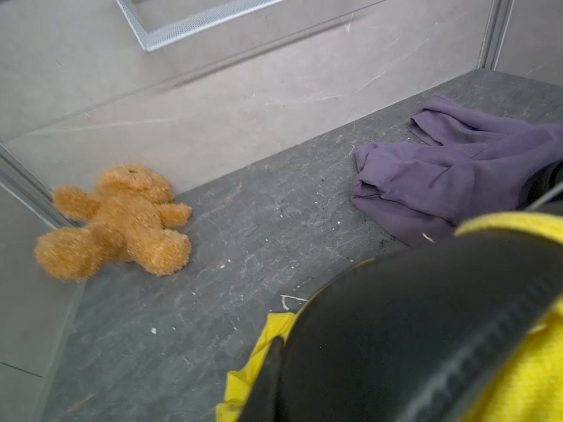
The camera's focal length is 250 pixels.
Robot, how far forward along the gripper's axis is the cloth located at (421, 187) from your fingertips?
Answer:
0.321 metres.
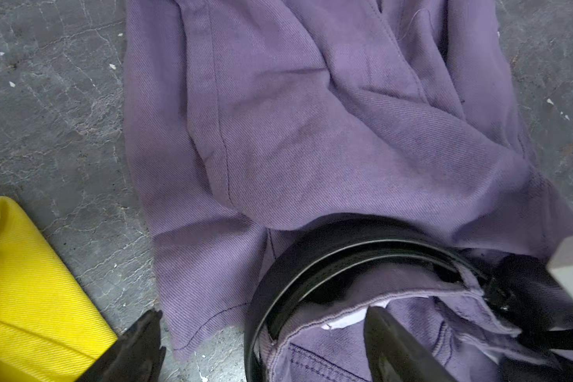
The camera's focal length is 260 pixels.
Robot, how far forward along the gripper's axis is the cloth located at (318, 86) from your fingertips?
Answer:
0.125 metres.
